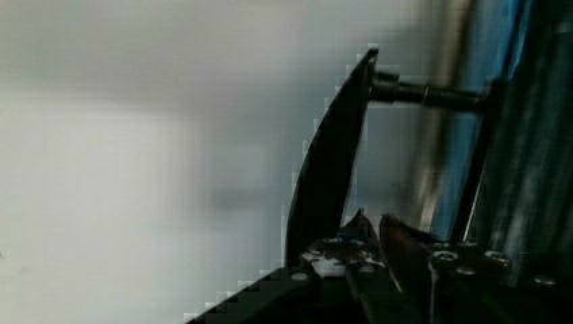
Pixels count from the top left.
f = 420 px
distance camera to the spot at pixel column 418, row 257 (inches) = 5.2
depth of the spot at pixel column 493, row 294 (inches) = 3.6
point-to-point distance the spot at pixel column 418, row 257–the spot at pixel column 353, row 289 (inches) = 1.5
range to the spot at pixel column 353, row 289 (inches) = 4.0
